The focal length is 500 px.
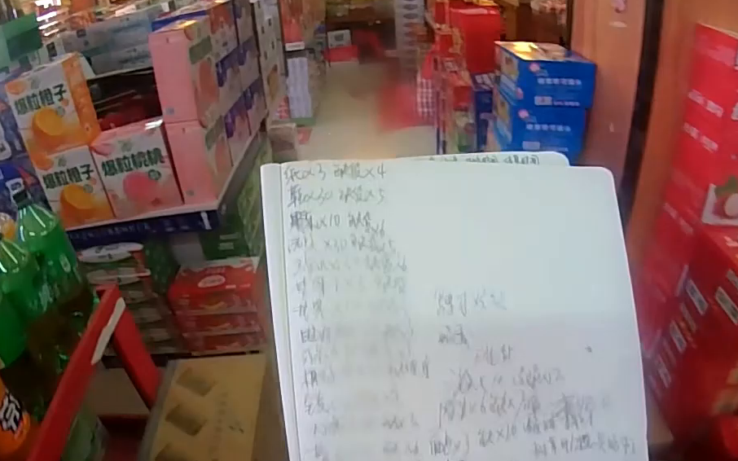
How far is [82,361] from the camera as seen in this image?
0.801 m

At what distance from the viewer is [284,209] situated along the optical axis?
232mm

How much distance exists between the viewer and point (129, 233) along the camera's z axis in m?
1.823

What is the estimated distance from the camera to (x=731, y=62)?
81.2 cm

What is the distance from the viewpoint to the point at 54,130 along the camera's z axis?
5.021 feet

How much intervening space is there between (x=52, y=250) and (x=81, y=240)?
1161 millimetres

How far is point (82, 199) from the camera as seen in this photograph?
1685 millimetres

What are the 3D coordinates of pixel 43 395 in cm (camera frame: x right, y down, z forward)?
(-62.6, 28.6, 76.9)

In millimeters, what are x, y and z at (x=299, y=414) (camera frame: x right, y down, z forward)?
(-32, 82, 213)

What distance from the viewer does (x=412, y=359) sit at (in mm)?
225

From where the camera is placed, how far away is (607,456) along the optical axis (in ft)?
0.720

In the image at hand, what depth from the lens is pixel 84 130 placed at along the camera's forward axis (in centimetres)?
156.6

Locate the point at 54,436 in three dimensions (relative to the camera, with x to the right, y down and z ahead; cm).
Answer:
(-53.9, 32.3, 67.1)
